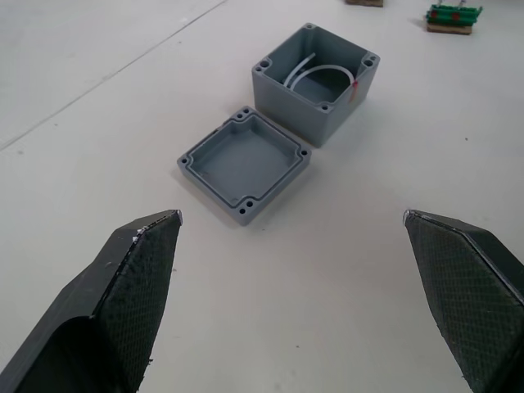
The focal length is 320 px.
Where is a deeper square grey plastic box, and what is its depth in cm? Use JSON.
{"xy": [313, 110], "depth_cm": 23.3}
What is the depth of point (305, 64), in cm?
28.6
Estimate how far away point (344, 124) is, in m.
0.27
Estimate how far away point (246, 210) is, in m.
0.22
